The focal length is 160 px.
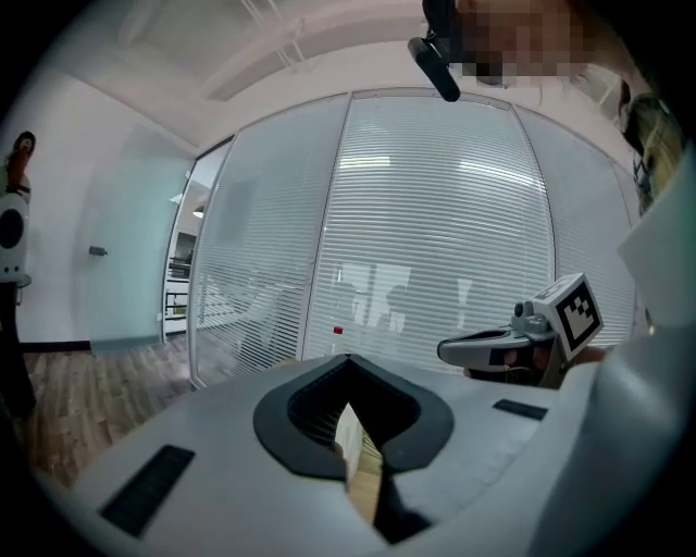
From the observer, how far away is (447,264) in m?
0.565

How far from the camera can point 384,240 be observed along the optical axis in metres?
0.641

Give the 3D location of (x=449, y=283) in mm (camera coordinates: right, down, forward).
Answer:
(388, 27, 559)

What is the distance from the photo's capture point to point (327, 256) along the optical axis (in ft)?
2.304

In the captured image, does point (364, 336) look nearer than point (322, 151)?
Yes

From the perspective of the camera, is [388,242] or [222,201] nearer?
[388,242]

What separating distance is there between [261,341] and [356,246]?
0.677m

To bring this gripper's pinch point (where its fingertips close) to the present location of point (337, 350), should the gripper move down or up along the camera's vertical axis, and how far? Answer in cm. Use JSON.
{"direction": "down", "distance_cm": 20.3}

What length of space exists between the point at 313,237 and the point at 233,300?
0.623 m

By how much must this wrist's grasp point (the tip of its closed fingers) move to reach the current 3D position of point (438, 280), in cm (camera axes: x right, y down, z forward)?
(34.0, -3.9, 46.1)

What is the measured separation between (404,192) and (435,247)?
0.270 m

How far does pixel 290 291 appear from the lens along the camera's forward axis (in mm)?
735

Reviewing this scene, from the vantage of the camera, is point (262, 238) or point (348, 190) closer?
point (348, 190)

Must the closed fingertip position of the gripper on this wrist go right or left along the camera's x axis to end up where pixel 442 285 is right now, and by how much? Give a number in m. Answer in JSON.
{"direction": "right", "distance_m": 0.352}

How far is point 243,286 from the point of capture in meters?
0.830

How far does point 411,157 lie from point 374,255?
50.0cm

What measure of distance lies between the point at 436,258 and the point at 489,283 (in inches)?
9.32

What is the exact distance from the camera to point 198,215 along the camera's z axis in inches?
101.33

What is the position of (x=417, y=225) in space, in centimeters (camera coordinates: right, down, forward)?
(28.0, -20.2, 60.7)

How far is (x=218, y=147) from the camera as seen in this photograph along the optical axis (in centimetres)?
120.1

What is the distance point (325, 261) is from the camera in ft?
2.309

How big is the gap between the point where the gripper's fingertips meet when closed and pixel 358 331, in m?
0.561

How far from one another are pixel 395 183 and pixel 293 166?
58.1 cm

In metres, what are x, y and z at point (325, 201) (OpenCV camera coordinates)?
(-0.097, -0.348, 0.722)

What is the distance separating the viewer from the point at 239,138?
1031mm

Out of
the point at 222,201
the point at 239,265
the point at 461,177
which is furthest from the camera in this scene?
the point at 222,201

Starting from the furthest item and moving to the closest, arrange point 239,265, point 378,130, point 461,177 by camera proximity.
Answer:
point 239,265, point 378,130, point 461,177
